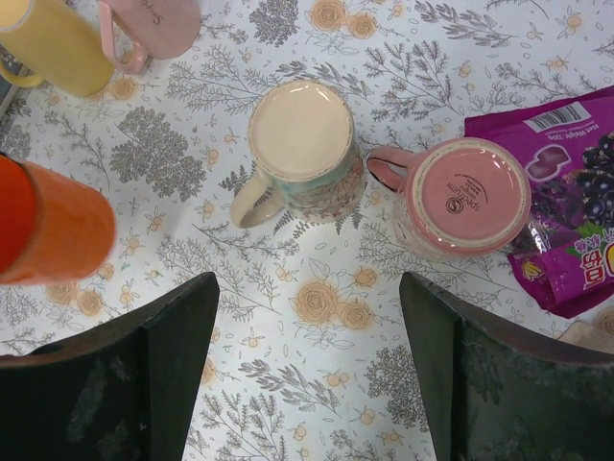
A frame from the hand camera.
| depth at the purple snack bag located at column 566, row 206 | 28.9cm |
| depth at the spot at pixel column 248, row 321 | 38.9cm |
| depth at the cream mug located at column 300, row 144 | 25.7cm |
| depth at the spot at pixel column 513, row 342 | 7.8cm |
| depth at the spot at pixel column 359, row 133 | 39.4cm |
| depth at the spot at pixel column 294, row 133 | 25.9cm |
